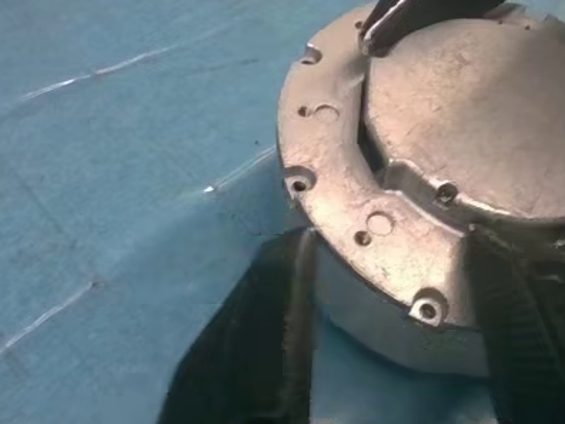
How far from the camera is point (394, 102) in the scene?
0.112 metres

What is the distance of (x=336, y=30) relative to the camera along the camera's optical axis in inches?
5.28

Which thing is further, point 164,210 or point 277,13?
point 277,13

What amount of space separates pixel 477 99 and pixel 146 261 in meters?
0.087

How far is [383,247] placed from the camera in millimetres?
102

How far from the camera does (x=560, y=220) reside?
0.314ft

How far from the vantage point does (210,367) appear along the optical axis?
0.240ft

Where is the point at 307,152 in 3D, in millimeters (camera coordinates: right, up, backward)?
(5, 12, -113)

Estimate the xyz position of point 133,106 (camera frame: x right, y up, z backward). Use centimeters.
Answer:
(-4.5, 3.2, -17.4)

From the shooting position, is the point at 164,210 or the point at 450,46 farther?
the point at 164,210

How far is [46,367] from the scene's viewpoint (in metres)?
0.127

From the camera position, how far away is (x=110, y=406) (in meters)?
0.122

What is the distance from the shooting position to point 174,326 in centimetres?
13.2

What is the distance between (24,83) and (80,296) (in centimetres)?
8.1

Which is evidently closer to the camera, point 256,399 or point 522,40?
point 256,399

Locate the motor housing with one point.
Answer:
[377,309]

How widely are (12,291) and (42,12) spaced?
0.368 ft

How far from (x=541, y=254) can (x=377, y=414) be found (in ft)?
0.166
